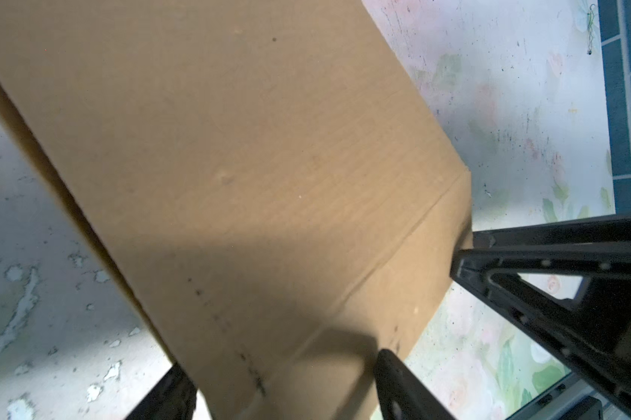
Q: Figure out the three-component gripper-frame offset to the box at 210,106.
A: 24 mm to the left, 80 mm up, 29 mm forward
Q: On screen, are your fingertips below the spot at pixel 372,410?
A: no
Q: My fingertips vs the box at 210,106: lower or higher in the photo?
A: lower
